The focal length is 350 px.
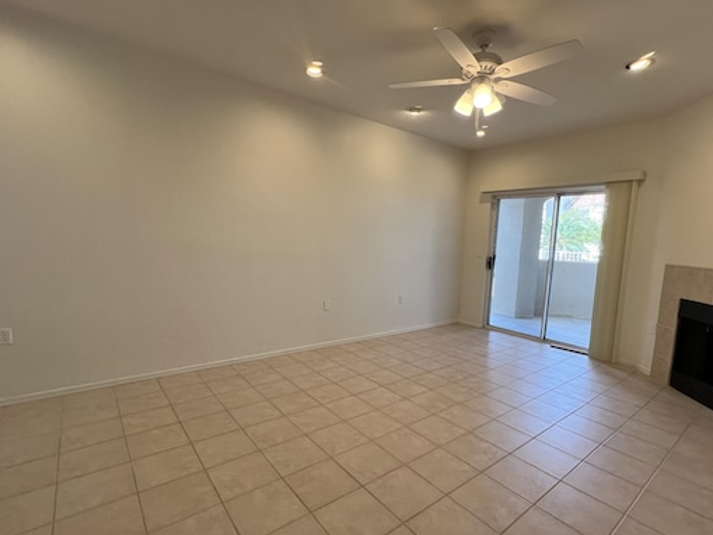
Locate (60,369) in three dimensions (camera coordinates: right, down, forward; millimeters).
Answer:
(-2275, 793, 2814)

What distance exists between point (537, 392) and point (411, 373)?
1.16 metres

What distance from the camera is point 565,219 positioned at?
4.57 m

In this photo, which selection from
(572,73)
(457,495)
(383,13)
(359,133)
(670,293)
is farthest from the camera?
(359,133)

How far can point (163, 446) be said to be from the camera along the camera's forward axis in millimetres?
2185

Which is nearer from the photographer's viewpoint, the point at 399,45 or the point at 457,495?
the point at 457,495

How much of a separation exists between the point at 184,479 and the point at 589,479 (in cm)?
224

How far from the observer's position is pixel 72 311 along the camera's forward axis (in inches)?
111

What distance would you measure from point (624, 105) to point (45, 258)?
522cm

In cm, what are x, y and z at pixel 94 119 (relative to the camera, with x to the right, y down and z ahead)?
(-200, -113, 283)

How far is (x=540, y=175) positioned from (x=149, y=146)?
14.7 feet

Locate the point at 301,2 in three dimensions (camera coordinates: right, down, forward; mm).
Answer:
(-323, -1626, 2198)

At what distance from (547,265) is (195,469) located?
4.64 metres

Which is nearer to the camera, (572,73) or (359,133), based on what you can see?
(572,73)

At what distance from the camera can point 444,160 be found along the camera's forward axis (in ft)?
17.0

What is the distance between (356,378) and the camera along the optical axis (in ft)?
10.7

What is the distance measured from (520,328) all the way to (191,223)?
4.69 metres

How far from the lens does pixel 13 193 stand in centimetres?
260

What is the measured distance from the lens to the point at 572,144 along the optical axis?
4.24 m

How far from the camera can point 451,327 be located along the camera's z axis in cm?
537

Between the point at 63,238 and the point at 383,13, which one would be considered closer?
the point at 383,13

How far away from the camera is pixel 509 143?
4898 millimetres

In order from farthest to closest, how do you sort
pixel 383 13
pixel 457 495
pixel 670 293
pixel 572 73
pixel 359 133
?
1. pixel 359 133
2. pixel 670 293
3. pixel 572 73
4. pixel 383 13
5. pixel 457 495
